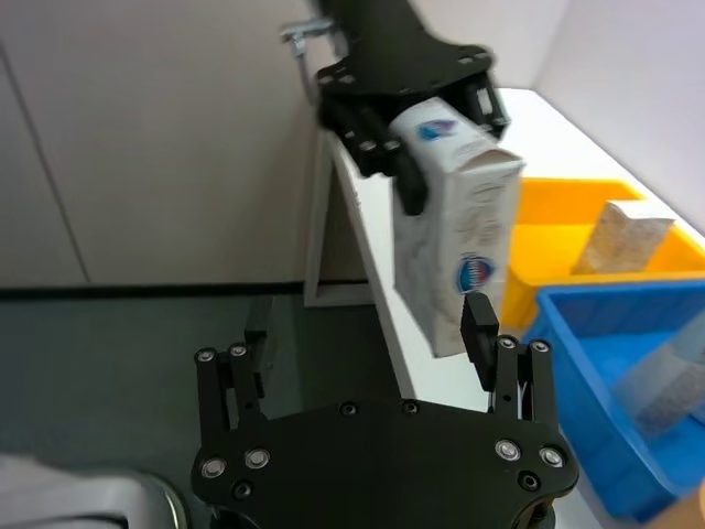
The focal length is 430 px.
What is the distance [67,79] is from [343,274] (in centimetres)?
83.6

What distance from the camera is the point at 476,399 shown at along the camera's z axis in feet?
1.279

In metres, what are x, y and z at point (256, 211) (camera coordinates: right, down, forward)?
(-0.258, -0.137, 1.140)

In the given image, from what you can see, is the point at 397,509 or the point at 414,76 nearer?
the point at 397,509

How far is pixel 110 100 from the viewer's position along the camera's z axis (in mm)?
887

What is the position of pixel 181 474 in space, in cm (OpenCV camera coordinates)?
(-38.0, 46.5, 94.3)

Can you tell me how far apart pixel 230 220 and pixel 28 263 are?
0.559m

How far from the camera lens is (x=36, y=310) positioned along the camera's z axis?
1253 millimetres

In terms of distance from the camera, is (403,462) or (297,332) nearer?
(403,462)

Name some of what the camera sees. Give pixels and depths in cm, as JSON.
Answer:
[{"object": "grey floor", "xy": [132, 330], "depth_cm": 121.6}]

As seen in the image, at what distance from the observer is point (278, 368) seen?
1.199 metres

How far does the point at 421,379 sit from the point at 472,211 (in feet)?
0.874

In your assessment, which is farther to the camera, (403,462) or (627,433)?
(627,433)

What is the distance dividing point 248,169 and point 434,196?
0.941 meters

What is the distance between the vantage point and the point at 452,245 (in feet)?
0.591

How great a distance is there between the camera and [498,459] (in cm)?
10.5

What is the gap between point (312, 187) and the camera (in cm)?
111.4

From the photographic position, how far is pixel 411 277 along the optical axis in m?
0.224
